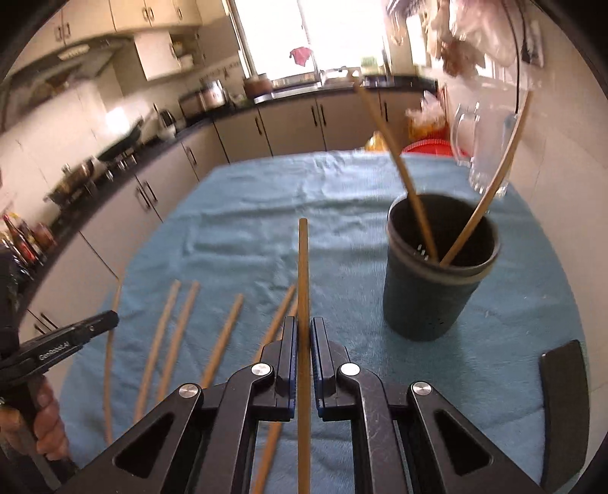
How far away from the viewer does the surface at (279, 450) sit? 13.7 cm.
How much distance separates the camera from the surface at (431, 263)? 11.3 cm.
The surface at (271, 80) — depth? 150.8 cm.
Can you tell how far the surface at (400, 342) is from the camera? 18.1 cm.
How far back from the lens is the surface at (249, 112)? 123.8 cm.
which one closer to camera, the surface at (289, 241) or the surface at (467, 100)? The surface at (289, 241).
